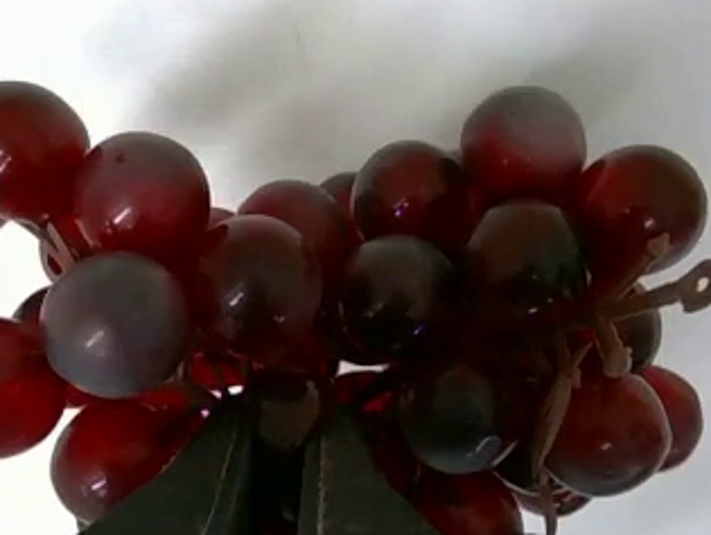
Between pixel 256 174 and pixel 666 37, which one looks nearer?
pixel 666 37

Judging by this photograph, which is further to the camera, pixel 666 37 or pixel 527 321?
pixel 666 37

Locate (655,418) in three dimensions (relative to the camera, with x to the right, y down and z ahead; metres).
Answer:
(0.049, 0.025, 0.145)

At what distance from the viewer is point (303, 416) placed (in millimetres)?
126

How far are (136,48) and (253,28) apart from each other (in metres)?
0.031

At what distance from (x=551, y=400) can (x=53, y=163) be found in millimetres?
86

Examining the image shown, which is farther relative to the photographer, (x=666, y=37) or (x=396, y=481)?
(x=666, y=37)

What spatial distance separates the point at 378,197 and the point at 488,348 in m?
0.034

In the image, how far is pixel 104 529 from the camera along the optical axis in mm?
87

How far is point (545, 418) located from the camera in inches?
5.53

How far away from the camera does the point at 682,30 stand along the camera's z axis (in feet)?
0.671

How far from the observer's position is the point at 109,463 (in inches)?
5.24

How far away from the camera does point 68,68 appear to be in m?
0.226

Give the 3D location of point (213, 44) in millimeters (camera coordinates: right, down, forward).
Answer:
(-35, -55, 219)

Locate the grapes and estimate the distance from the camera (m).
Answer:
(290, 303), 0.128 m

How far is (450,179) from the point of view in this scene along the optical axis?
15.7 cm

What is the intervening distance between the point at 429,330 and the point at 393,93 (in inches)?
3.75

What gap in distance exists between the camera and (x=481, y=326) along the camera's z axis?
5.64 inches
